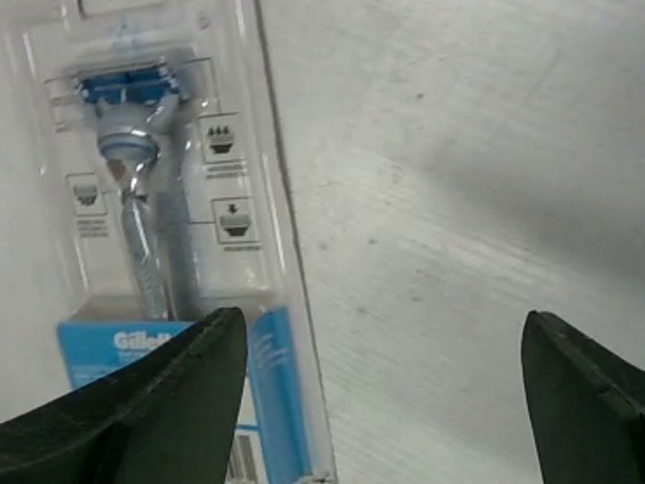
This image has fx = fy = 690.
distance from camera to the surface at [194, 44]: 229 millimeters
far object the surface at [2, 20] vs the surface at [130, 411]: The surface at [2, 20]
the surface at [600, 140]–the surface at [194, 44] distance: 132 millimeters
camera range to the surface at [235, 42]: 223 millimeters
the surface at [471, 255] ↔ the surface at [95, 6] distance: 153 millimeters
the surface at [600, 140]/the surface at [95, 6] closer to camera: The surface at [600, 140]
